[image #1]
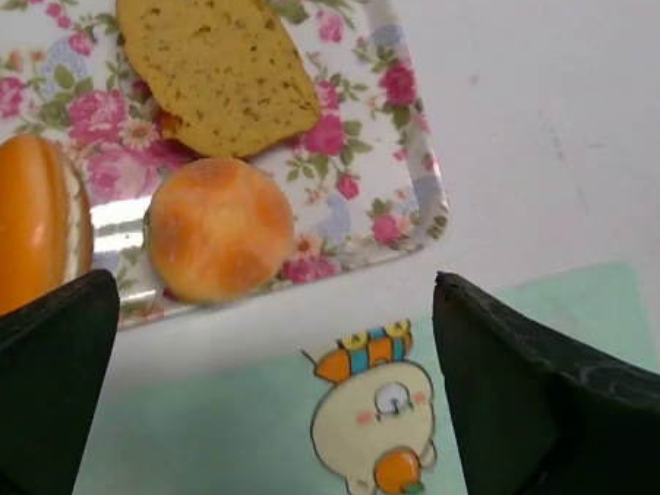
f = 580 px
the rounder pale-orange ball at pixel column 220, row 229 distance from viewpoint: 23.8 cm
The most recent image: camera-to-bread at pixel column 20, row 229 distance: 20.0 cm
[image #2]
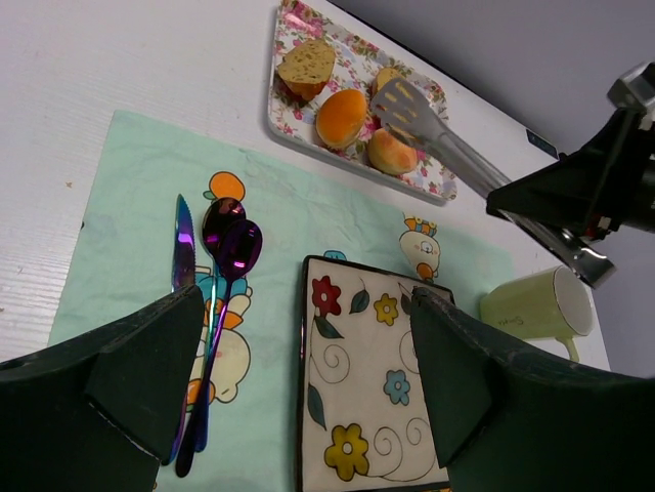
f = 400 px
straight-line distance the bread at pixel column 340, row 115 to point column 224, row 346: 27.3 cm
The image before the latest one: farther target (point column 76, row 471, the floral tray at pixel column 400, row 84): the floral tray at pixel column 400, row 84
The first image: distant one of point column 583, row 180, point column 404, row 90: point column 583, row 180
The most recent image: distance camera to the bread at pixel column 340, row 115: 44.4 cm
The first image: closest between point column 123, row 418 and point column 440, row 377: point column 123, row 418
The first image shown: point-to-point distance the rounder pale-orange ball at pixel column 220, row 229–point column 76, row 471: 13.1 cm
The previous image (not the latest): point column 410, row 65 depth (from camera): 31.3 cm
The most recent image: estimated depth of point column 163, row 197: 35.1 cm
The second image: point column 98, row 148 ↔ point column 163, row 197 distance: 6.4 cm
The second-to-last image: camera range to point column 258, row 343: 28.2 cm
